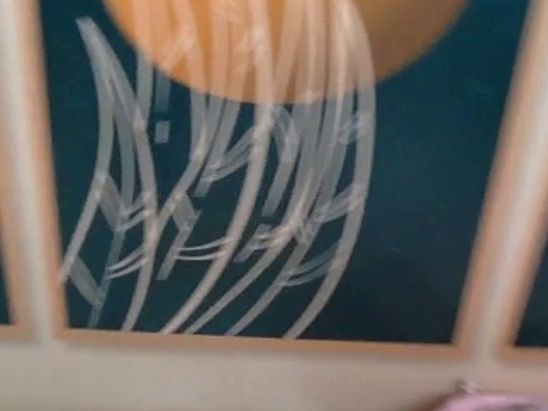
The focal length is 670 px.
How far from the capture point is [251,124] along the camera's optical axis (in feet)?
1.471

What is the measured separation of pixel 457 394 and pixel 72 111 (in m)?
0.377

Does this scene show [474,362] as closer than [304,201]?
No

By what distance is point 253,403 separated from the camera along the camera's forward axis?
21.81 inches

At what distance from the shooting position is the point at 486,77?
438mm

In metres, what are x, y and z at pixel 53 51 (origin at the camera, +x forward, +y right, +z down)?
(0.421, -0.141, -0.098)

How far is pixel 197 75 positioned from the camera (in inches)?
16.99

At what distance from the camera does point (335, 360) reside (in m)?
0.540

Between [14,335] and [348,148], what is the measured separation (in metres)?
0.300

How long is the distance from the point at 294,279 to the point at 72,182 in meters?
0.177

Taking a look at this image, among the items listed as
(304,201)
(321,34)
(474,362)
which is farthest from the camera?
(474,362)

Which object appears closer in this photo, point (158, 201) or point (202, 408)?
point (158, 201)

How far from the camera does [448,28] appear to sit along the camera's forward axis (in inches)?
16.63

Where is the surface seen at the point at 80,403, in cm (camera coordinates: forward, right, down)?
(54.9, -16.1, 16.4)

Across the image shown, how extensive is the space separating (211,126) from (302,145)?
2.48 inches

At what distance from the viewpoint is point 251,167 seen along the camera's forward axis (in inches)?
18.23

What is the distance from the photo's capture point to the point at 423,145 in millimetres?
458

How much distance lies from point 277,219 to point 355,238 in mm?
59

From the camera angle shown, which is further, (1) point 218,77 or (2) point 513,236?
(2) point 513,236

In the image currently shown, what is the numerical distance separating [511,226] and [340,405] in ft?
0.660

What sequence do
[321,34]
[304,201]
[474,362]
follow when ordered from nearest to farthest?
[321,34] < [304,201] < [474,362]

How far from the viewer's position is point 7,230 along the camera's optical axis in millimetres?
479

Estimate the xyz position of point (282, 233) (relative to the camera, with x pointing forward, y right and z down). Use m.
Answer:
(0.487, 0.006, 0.020)
